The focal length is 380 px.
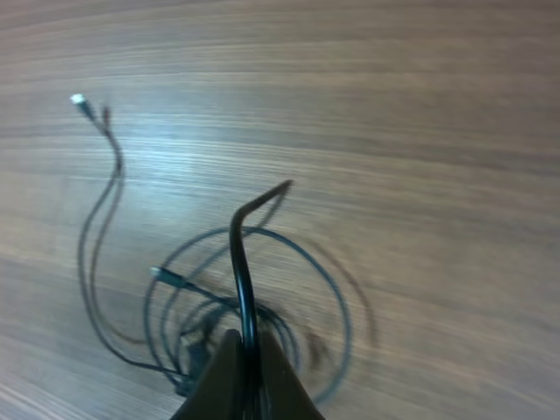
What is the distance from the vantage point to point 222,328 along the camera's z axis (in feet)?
1.047

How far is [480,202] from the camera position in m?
0.274

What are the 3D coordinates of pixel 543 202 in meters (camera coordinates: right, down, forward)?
(0.174, -0.005, 0.263)

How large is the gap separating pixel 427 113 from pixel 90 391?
39.0cm

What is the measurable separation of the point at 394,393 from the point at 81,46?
456 mm

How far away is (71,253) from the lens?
37.7cm

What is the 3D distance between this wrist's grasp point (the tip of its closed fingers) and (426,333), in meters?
0.218

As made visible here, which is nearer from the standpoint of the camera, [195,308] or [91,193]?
[195,308]

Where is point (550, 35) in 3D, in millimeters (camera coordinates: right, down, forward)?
(185, -120, 273)

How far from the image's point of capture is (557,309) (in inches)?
10.04

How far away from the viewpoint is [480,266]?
27.0 cm

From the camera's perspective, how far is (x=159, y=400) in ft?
1.082

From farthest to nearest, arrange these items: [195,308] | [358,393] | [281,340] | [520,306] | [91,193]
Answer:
[91,193] > [195,308] > [281,340] > [358,393] > [520,306]

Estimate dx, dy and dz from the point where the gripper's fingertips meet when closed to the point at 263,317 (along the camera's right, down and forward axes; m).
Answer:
(-0.007, 0.054, 0.215)

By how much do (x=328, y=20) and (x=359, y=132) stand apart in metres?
0.103

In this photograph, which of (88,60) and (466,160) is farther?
(88,60)

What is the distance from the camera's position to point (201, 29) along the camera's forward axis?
1.174ft

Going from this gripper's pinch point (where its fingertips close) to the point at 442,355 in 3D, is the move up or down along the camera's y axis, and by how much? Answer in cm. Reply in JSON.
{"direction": "down", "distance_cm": 6.6}

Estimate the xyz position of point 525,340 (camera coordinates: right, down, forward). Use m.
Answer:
(0.159, 0.085, 0.258)

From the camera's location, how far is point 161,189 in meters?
0.352

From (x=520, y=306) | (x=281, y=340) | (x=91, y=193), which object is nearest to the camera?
(x=520, y=306)

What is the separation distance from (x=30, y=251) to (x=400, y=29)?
423 millimetres

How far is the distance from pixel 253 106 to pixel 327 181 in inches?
3.74

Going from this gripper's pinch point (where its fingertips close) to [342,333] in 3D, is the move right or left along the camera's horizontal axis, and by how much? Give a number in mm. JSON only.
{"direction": "right", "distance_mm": 54}

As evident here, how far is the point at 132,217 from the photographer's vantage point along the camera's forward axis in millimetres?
359

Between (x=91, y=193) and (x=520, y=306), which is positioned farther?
(x=91, y=193)
